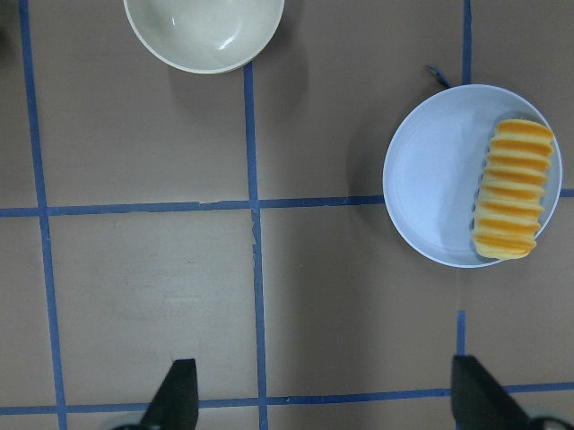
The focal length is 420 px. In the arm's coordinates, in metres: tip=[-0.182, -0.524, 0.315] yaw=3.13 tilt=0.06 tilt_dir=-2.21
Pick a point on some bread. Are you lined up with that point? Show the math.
Bread: at (508, 210)
Going straight down, the gripper lands at: (293, 248)
Gap right in the image ≈ 0.226 m
Gap up in the image ≈ 0.041 m
Image right, in the arm's axes = (cos(yaw), sin(yaw)) = (cos(3.13), sin(3.13)) = (-1.000, 0.012)
Image up, in the arm's axes = (-sin(yaw), cos(yaw)) = (-0.012, -1.000)
Move = gap right × image right + gap up × image up = 0.226 × (-1.000, 0.012) + 0.041 × (-0.012, -1.000) = (-0.226, -0.038) m
New position = tip + move = (-0.182, -0.524) + (-0.226, -0.038) = (-0.408, -0.562) m
Distance to move = √((-0.226)² + (-0.038)²) = 0.229 m
Lined up (within 0.02 m)? 0.229 ≥ 0.02, so no
